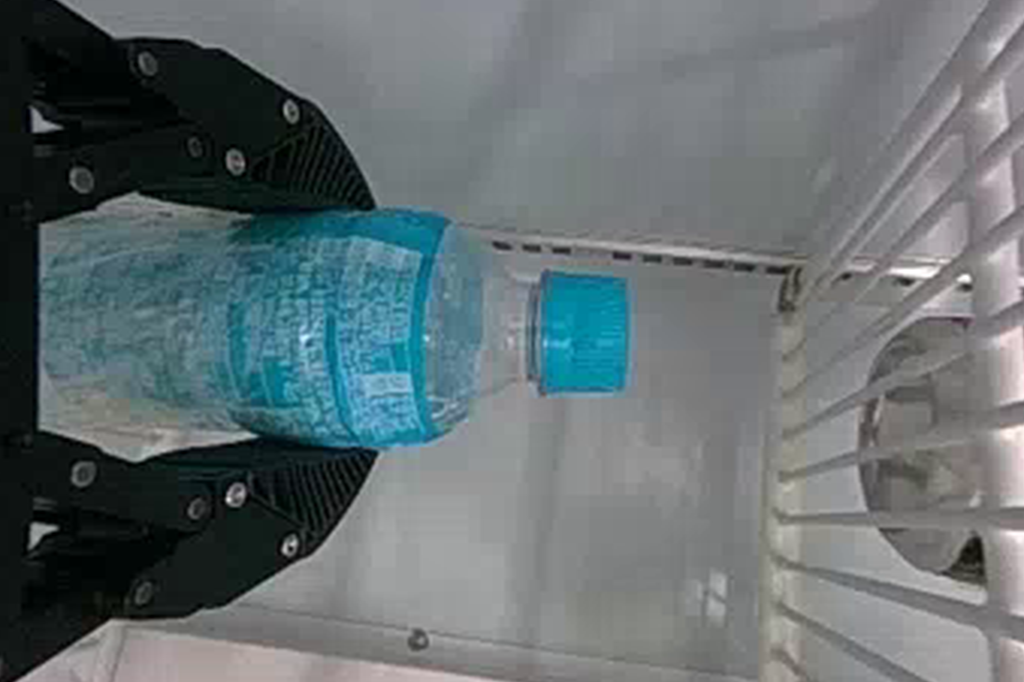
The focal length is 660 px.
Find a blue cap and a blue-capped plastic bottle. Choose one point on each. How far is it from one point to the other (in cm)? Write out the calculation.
Blue cap: pixel (584, 348), depth ~ 16.6 cm
Blue-capped plastic bottle: pixel (324, 330), depth ~ 14.5 cm
Difference in the image plane ~ 5.8 cm
Depth difference = 16.6 - 14.5 = 2.1 cm
Total distance = sqrt(difference in the image plane**2 + depth difference**2) = sqrt(5.8**2 + 2.1**2) = 6.2 cm
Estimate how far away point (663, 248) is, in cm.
29.6
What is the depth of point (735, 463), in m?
0.306
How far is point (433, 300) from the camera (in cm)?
15.2
